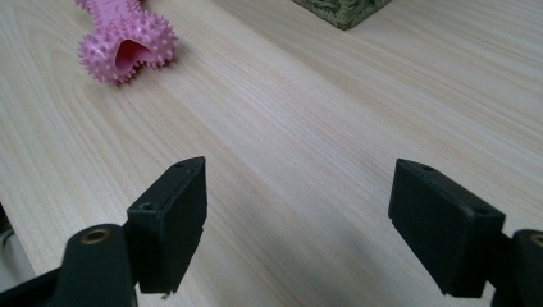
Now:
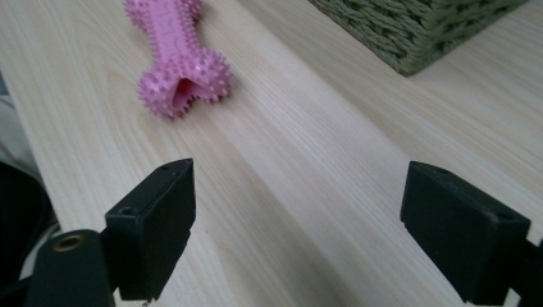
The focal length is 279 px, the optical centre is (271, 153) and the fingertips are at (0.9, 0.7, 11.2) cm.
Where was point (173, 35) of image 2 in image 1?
[114, 3]
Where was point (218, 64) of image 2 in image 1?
[159, 24]
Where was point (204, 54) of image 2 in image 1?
[145, 16]
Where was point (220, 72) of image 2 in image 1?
[162, 31]
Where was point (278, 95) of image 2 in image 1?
[224, 56]
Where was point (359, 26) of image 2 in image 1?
out of view
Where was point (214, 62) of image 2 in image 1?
[155, 22]
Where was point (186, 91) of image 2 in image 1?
[131, 57]
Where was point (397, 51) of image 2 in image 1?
[332, 6]
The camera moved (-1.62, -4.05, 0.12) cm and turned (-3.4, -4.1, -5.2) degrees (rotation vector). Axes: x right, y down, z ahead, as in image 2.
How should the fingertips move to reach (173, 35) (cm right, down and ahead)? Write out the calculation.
In image 1: (114, 3)
Lens distortion: small
Without the rotation = (114, 3) rotated by (3.4, 4.1, 5.2) degrees = (149, -26)
Shift in y = -26 - 35 = -61 px
Pixels from centre = -26 - 153 = -179 px
Depth = (focal length * move down - pixels from centre * move ahead) / shift = (279 * (-4.05) - (-179) * 0.12) / (-61) = (-1129.95 - (-21.48)) / (-61) = -1108.47 / (-61) = 18.2 cm
Right of the camera = (x - centre x) * depth / focal length = (173 - 271) * 18.2 / 279 = -6.4 cm
Down from the camera = (y - centre y) * depth / focal length = (35 - 153) * 18.2 / 279 = -7.7 cm
Offset = (right, down, depth) - fingertips = (-6.4, -7.7, 18.2) - (0.9, 0.7, 11.2) = (-7.3, -8.4, 7.0) cm
Would closing now pinch that exact spot? no
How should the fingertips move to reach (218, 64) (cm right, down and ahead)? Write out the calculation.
In image 1: (159, 24)
Lens distortion: small
Without the rotation = (159, 24) rotated by (3.4, 4.1, 5.2) degrees = (191, -2)
Shift in y = -2 - 64 = -66 px
Pixels from centre = -2 - 153 = -155 px
Depth = (focal length * move down - pixels from centre * move ahead) / shift = (279 * (-4.05) - (-155) * 0.12) / (-66) = (-1129.95 - (-18.6)) / (-66) = -1111.35 / (-66) = 16.8 cm
Right of the camera = (x - centre x) * depth / focal length = (218 - 271) * 16.8 / 279 = -3.2 cm
Down from the camera = (y - centre y) * depth / focal length = (64 - 153) * 16.8 / 279 = -5.4 cm
Offset = (right, down, depth) - fingertips = (-3.2, -5.4, 16.8) - (0.9, 0.7, 11.2) = (-4.1, -6.1, 5.6) cm
Would closing now pinch that exact spot? no
